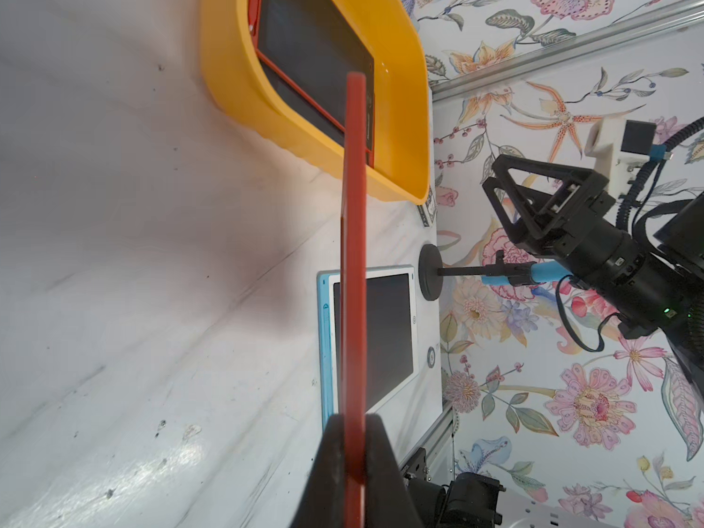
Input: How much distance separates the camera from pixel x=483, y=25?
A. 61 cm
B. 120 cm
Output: A. 61 cm
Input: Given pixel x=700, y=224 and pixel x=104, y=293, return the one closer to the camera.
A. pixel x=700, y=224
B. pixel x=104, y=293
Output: B. pixel x=104, y=293
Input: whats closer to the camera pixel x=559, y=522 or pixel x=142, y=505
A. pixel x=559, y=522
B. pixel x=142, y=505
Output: B. pixel x=142, y=505
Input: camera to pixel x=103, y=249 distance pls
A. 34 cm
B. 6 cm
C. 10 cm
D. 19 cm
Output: D. 19 cm
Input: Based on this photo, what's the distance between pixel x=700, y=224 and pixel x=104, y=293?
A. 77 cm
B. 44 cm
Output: B. 44 cm
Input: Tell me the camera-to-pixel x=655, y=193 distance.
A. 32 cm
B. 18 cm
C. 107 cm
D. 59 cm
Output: D. 59 cm
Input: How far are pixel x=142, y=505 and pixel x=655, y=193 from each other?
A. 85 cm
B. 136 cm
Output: A. 85 cm
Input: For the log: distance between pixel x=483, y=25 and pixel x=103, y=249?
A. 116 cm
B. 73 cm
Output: B. 73 cm
